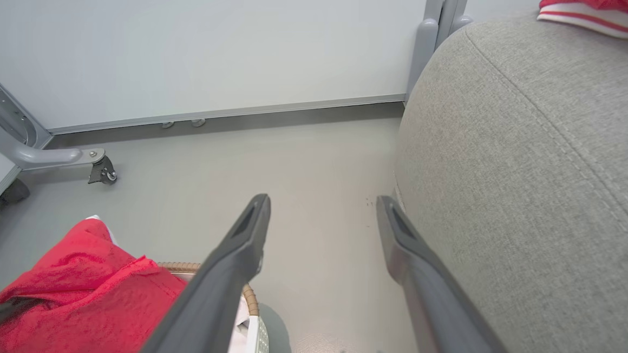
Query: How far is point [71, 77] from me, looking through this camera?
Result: The camera is 0.565 m from point [71, 77].
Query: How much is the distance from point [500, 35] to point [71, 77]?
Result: Straight line: 0.779 m.
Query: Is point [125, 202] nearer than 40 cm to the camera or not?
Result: nope
